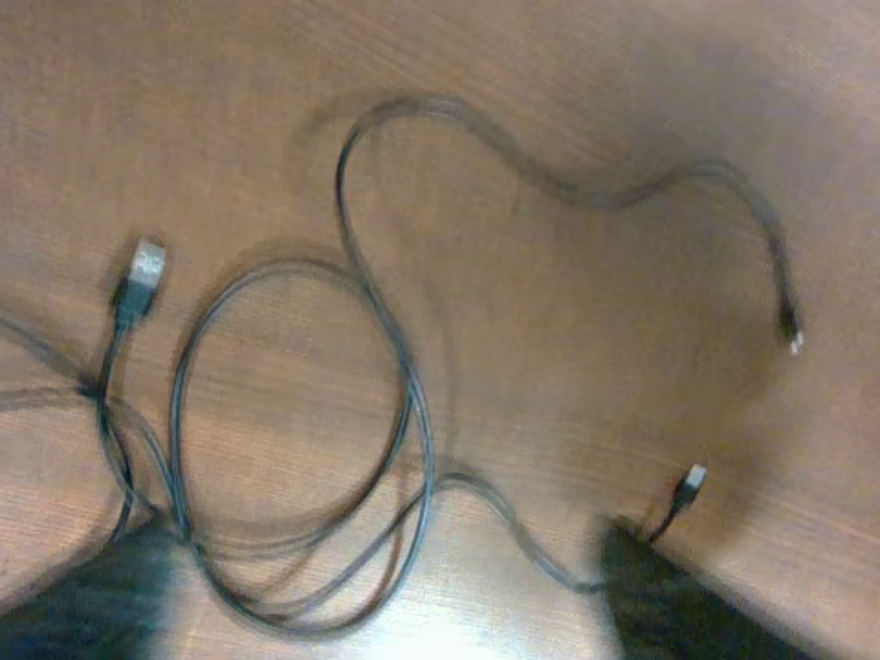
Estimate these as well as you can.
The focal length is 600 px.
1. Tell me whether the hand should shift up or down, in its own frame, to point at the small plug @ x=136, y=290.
down
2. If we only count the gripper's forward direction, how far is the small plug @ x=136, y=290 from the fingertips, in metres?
~0.160 metres
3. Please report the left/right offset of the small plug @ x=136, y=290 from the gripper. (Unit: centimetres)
11.1 centimetres to the left
